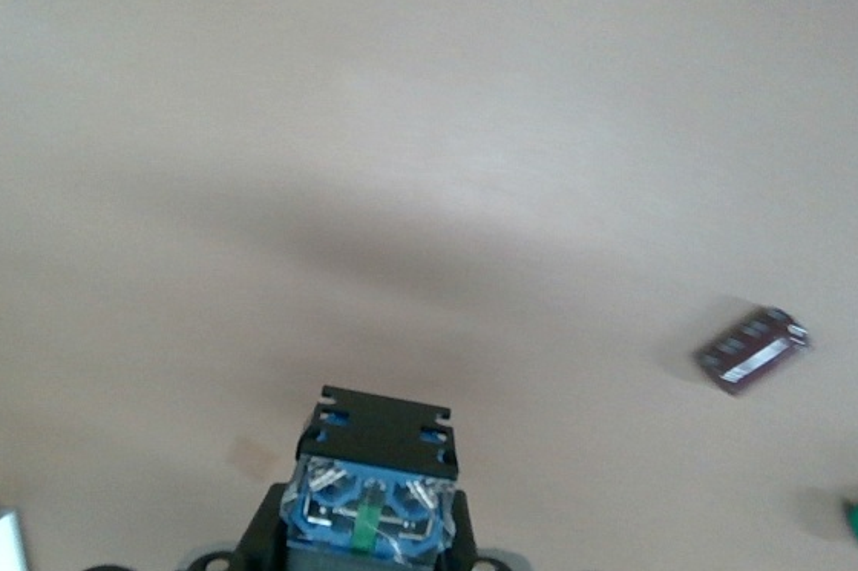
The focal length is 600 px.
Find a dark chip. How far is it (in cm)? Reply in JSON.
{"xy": [751, 349], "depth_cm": 33.4}
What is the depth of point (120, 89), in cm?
35.6
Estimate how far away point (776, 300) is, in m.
0.349
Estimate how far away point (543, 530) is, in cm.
38.9
